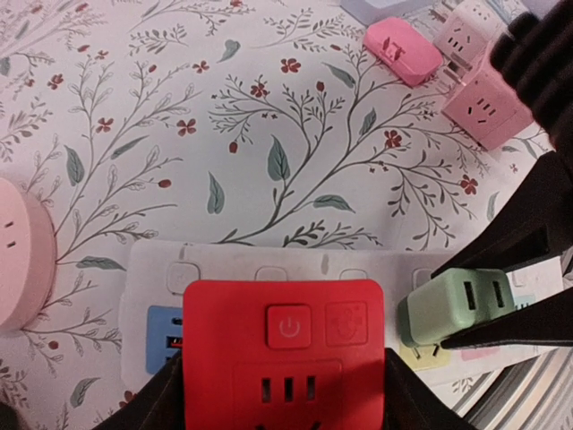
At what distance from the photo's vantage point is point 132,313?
0.127 metres

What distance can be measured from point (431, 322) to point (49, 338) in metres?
0.215

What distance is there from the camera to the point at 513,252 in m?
0.118

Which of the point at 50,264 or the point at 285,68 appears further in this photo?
the point at 285,68

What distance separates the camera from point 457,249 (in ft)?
0.636

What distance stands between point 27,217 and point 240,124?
149mm

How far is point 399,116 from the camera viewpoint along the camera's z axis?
218 millimetres

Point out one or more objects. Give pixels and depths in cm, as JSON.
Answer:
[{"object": "red cube adapter", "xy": [284, 386], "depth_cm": 7.6}, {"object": "power symbol", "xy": [288, 327], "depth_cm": 7.9}, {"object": "emblem", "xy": [346, 323], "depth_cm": 8.3}]

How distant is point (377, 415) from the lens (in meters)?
0.076

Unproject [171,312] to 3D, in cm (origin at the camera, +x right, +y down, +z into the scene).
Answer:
(-5.1, 4.6, 12.8)

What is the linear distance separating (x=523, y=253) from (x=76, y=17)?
0.398 metres

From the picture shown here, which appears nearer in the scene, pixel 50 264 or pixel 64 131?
pixel 50 264

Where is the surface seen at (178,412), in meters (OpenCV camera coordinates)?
(-0.032, 0.062, 0.076)

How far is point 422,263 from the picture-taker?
15.5cm

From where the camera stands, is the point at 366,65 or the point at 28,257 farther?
the point at 366,65

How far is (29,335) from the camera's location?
5.49 inches

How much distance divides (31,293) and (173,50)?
0.660 feet

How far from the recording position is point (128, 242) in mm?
167
